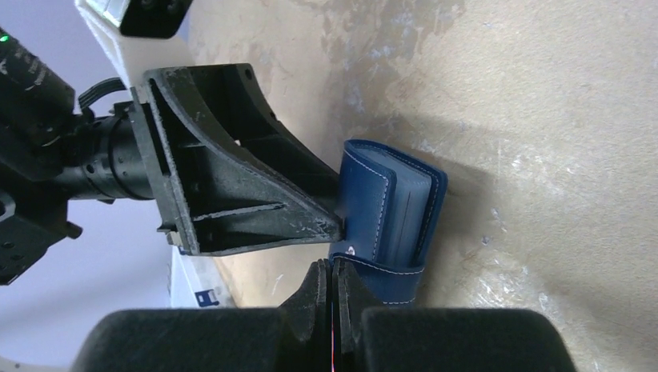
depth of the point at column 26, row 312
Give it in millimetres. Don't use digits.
seven hundred eighteen millimetres
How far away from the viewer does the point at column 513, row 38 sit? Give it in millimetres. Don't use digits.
one hundred forty-two millimetres
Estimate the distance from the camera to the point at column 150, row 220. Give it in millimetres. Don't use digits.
seven hundred sixty-eight millimetres
